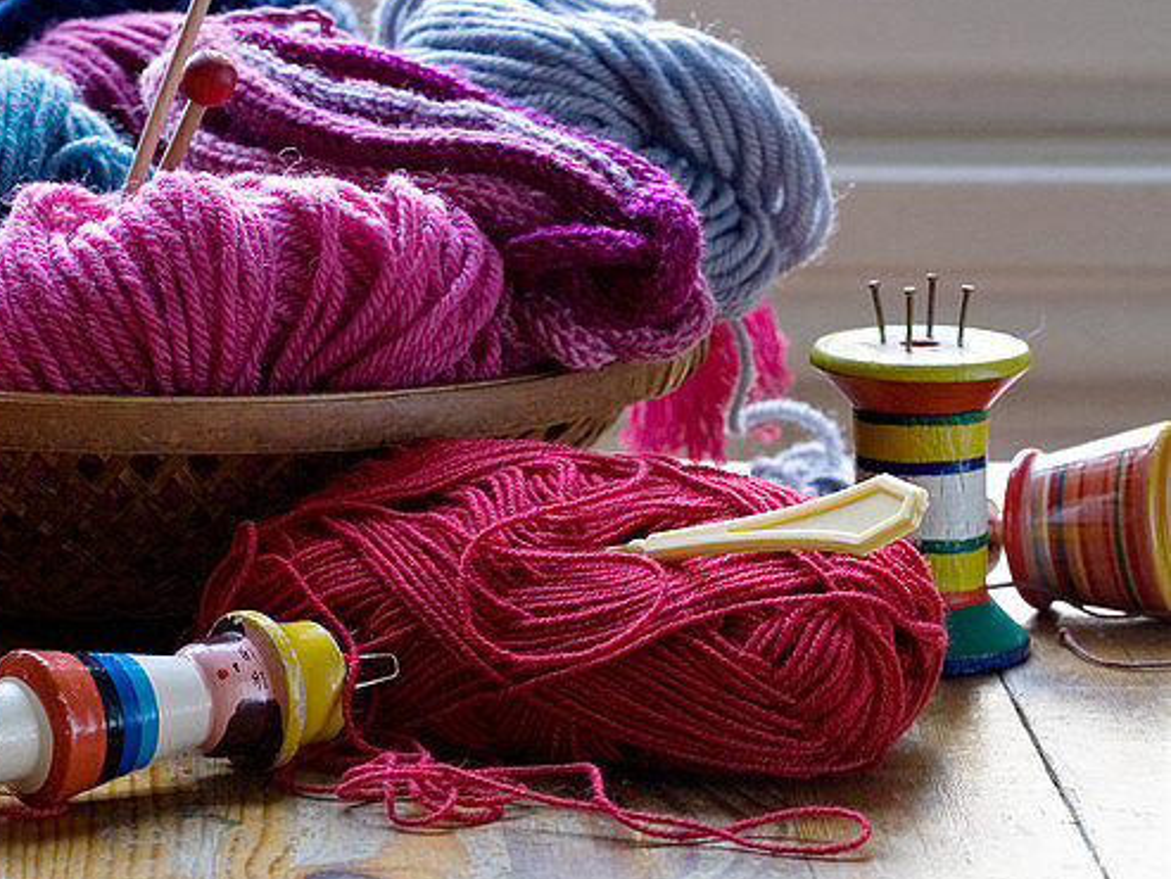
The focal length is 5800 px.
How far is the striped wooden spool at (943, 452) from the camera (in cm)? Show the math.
Opposite edges: (956, 324), (954, 676)
Physical span ≈ 7.5 cm
Apparent span = √((956 - 954)² + (676 - 324)²) = 352 px
Distance = focal length · physical span / apparent span = 5800 · 7.5 / 352 = 123.6 cm
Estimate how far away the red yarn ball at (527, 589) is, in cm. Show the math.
Opposite edges: (205, 584), (946, 626)
Physical span ≈ 15.0 cm
Apparent span = √((946 - 205)² + (626 - 584)²) = 742 px
Distance = focal length · physical span / apparent span = 5800 · 15.0 / 742 = 117.3 cm
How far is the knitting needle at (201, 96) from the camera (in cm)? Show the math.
Opposite edges: (206, 48), (175, 170)
Physical span ≈ 2.6 cm
Apparent span = √((206 - 175)² + (170 - 48)²) = 126 px
Distance = focal length · physical span / apparent span = 5800 · 2.6 / 126 = 119.7 cm
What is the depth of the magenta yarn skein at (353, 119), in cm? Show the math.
Opposite edges: (147, 14), (681, 351)
Physical span ≈ 13.5 cm
Apparent span = √((681 - 147)² + (351 - 14)²) = 631 px
Distance = focal length · physical span / apparent span = 5800 · 13.5 / 631 = 124.1 cm
